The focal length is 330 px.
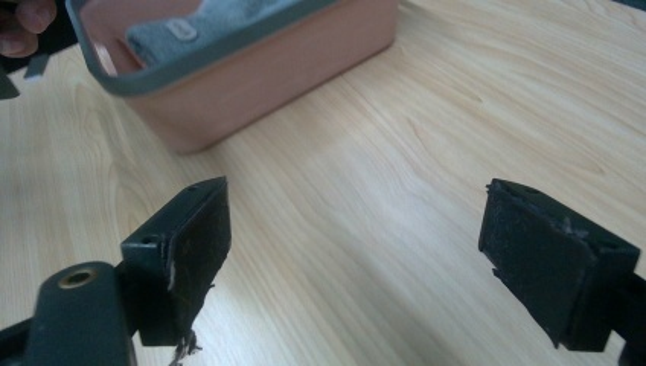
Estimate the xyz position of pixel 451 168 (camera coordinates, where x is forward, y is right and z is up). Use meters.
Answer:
(0.241, 0.094, 0.010)

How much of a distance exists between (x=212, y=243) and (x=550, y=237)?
0.08 meters

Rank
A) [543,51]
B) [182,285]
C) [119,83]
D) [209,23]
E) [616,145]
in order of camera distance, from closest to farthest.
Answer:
[182,285], [119,83], [616,145], [209,23], [543,51]

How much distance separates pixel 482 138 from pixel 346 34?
0.14 m

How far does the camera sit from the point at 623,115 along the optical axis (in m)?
0.25

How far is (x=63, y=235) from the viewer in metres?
0.26

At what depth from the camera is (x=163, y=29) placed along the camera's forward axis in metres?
0.27

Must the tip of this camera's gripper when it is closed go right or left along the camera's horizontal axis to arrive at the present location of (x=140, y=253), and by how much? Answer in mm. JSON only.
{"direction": "left", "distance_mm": 43}

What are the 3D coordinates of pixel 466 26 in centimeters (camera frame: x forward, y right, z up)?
(33.2, 14.6, 15.7)

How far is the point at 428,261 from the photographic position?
20.6 cm

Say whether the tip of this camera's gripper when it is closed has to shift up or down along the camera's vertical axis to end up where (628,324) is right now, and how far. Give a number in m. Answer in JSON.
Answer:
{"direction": "down", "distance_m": 0.020}

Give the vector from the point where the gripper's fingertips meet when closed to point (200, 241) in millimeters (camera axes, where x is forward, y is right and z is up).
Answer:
(-35, -37, -7)

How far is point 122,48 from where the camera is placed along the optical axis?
1.111 feet

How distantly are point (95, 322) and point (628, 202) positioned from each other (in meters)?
0.28

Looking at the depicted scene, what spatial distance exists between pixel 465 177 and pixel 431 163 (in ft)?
0.08

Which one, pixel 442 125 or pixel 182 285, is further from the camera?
pixel 442 125

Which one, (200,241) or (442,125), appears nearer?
(200,241)

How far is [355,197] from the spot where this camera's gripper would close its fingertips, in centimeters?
12.8

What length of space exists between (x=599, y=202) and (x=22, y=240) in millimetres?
418

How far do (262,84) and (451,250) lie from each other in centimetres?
18.9

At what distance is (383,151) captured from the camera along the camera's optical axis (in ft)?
0.85

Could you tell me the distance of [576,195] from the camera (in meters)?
0.21

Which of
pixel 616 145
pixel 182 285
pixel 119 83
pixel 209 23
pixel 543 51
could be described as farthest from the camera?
pixel 543 51

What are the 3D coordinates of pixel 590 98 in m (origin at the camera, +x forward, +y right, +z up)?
(0.259, 0.212, 0.067)

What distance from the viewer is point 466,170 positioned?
238 millimetres

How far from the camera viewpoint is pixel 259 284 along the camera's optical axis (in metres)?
0.21

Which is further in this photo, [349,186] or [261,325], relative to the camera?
[349,186]
